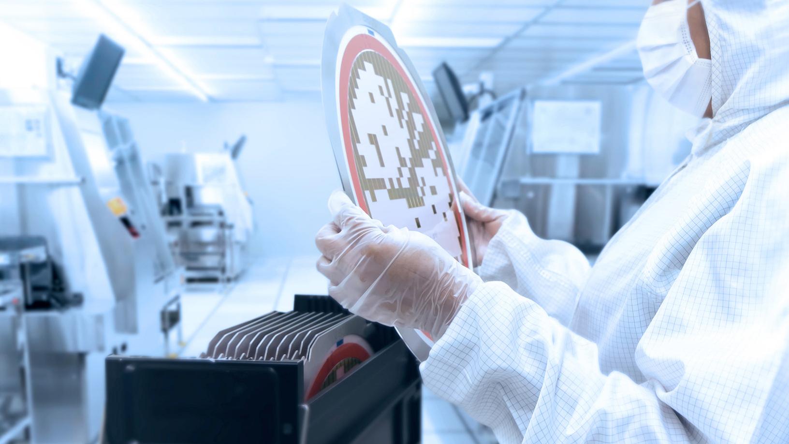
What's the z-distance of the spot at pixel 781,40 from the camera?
Around 57.5 cm.
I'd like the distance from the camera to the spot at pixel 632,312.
Estimated at 57.9 cm.
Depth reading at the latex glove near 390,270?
55.6 cm or so.
